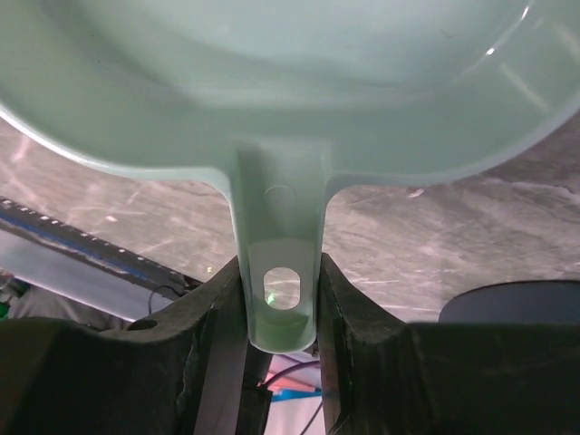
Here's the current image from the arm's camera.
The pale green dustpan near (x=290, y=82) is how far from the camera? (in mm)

114

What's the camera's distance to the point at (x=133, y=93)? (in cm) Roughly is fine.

10

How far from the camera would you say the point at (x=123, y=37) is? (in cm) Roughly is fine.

10

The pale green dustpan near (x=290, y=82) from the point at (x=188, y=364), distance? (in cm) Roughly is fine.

9

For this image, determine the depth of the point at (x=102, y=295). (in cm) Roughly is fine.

63

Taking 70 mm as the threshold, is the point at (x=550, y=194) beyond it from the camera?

Yes

